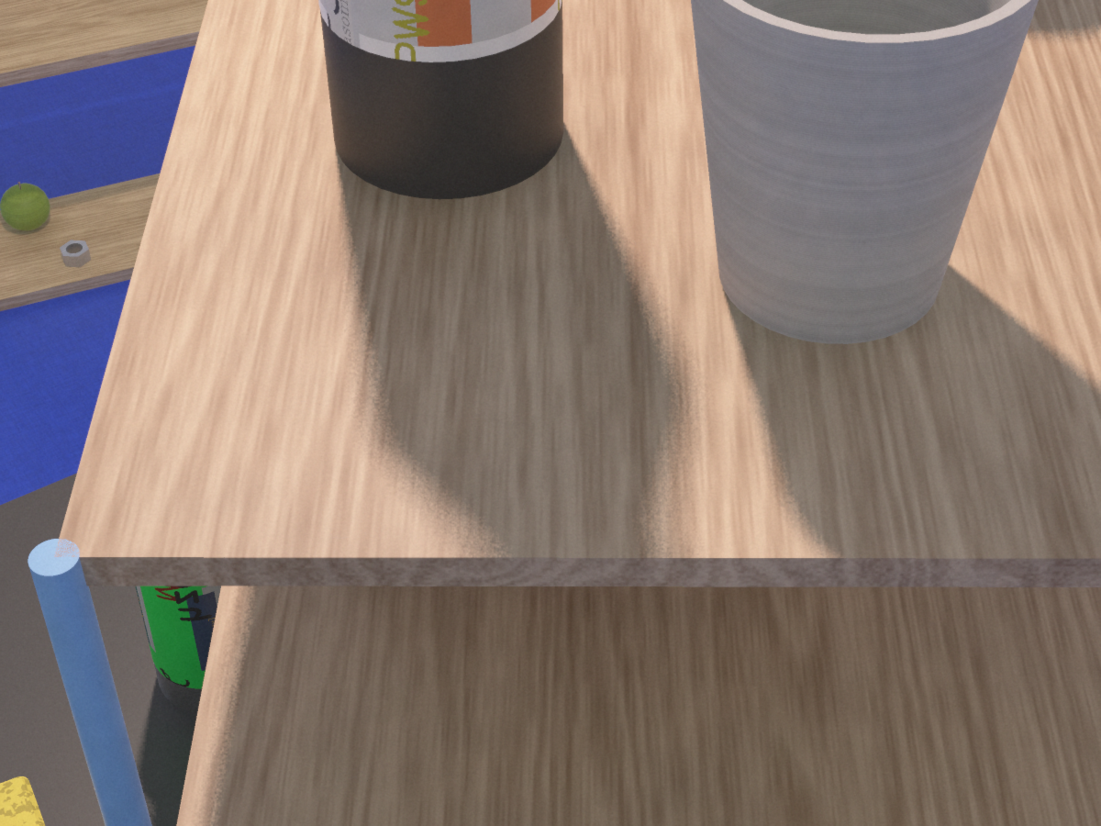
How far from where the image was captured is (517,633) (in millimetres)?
551

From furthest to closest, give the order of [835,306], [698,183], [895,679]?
[895,679] → [698,183] → [835,306]

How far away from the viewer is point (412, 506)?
0.396m

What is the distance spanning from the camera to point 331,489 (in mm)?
400

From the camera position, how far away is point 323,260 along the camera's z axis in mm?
457

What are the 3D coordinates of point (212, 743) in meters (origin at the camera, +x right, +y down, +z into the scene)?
(-0.093, 0.091, 0.523)

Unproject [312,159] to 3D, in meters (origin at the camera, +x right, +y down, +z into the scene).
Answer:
(-0.061, -0.065, 0.488)

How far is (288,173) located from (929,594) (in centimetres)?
22.6

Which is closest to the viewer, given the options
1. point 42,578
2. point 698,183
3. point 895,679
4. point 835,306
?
point 42,578

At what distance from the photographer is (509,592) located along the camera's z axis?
563 mm

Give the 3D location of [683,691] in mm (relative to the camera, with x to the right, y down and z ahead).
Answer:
(37, 78, 535)

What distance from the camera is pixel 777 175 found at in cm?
39.9

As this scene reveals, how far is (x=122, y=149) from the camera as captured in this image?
8.417 ft

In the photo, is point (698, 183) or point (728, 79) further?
point (698, 183)

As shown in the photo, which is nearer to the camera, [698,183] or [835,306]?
[835,306]

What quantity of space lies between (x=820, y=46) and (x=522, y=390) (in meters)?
0.103

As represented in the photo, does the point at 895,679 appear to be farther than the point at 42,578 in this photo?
Yes

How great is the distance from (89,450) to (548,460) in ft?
0.325

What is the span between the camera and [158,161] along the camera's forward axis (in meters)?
2.544

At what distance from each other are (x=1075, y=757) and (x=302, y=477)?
24.0 cm

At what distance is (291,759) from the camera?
519mm

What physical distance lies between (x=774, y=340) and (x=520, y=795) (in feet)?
0.502

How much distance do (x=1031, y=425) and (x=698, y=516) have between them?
0.078 metres
